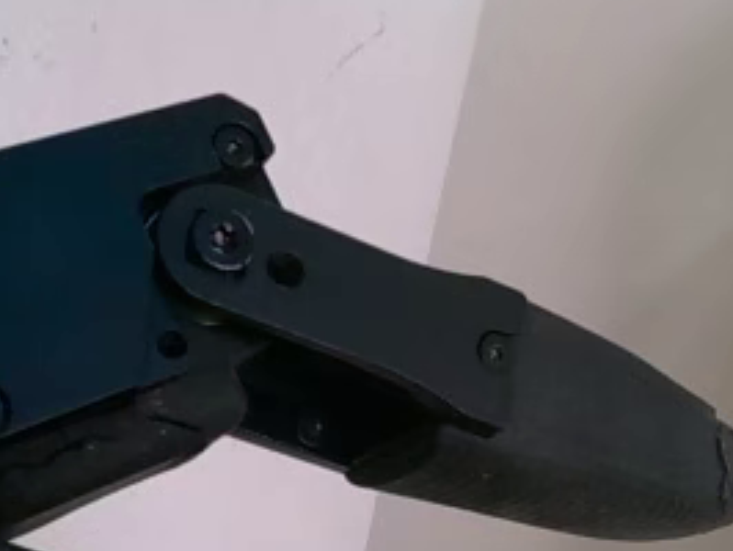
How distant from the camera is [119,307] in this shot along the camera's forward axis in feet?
0.272

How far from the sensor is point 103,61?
361 millimetres

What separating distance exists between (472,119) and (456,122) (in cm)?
1.2

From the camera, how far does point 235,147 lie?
0.093 metres

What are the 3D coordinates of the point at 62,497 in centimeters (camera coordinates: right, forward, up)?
(-2.4, 8.1, -1.7)

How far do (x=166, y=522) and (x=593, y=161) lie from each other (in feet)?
1.334

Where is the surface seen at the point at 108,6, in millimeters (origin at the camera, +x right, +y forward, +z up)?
(-85, 364, 87)

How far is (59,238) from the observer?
3.24 inches

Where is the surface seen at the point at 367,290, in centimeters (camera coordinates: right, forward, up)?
(0.0, 9.2, -0.1)

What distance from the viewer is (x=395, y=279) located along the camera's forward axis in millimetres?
93

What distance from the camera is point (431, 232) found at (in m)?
0.712

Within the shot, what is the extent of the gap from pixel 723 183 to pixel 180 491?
40.7 cm

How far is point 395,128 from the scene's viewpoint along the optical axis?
0.635 m

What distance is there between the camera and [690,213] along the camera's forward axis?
0.663 metres

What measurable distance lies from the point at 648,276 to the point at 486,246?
10.2 cm

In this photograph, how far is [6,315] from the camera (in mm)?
78

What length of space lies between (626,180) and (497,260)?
0.092 metres
